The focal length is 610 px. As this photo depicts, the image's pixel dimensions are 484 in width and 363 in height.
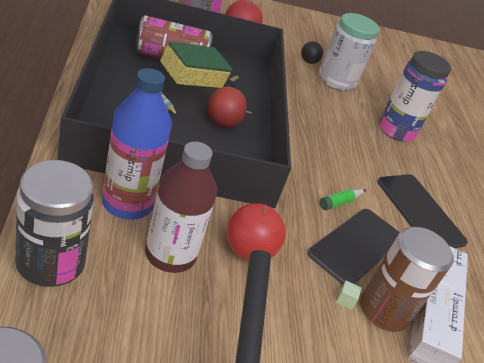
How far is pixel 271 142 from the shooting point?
3.151 feet

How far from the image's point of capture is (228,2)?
1.308 metres

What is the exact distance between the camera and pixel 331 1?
3107mm

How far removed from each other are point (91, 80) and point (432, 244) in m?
0.560

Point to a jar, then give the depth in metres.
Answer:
(53, 222), 0.591 metres

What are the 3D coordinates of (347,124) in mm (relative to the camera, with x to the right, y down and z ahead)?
(184, -99, 1064)

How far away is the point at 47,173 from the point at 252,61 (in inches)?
23.99

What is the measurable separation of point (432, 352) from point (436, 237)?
0.130m

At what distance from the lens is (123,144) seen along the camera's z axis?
0.692 meters

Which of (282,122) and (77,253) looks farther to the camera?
(282,122)

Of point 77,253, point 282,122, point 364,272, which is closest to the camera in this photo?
point 77,253

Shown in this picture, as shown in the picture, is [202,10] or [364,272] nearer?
[364,272]

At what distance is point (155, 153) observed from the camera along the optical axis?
70.4 centimetres

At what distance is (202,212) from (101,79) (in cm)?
40.9

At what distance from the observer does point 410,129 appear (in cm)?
104.3

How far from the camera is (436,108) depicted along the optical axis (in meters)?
1.191

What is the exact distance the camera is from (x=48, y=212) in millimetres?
586

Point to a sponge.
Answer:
[195,65]

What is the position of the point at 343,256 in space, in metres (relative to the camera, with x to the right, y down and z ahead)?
(0.133, 0.099, 0.801)
